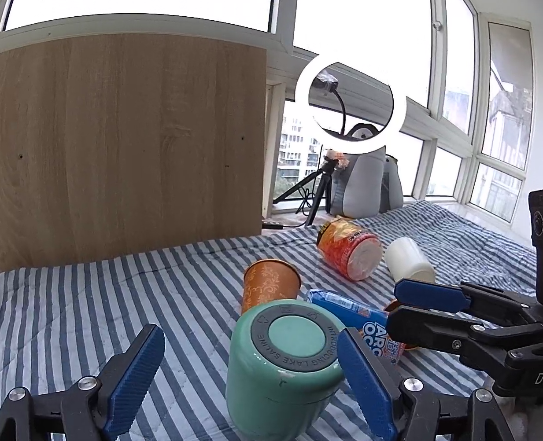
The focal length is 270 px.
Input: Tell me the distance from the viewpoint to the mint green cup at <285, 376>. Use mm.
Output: 120
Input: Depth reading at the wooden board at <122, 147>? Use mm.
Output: 390
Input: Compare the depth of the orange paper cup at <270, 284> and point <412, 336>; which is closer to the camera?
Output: point <412, 336>
